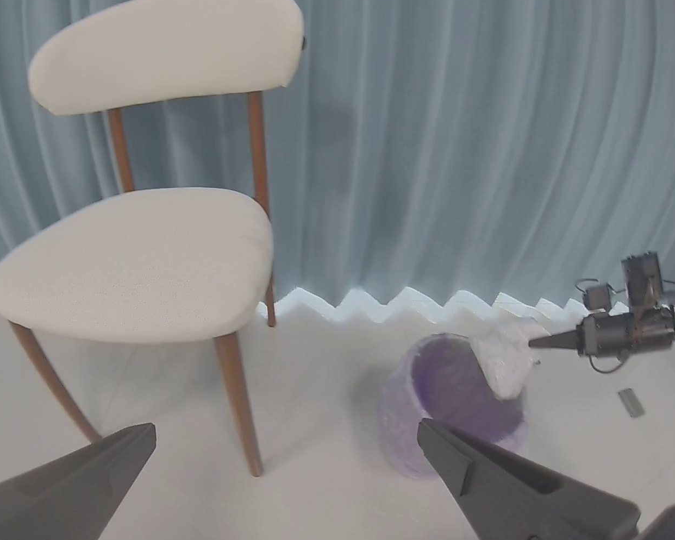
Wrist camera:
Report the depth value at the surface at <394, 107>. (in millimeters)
629 millimeters.
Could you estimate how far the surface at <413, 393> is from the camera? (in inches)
The depth is 16.1 inches.
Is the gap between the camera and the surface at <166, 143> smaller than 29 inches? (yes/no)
yes
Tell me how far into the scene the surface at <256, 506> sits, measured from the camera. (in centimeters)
Its depth is about 40.3 centimeters.
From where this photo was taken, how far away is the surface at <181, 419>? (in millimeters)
Approximately 509 millimeters.
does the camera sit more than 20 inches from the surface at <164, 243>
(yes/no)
no
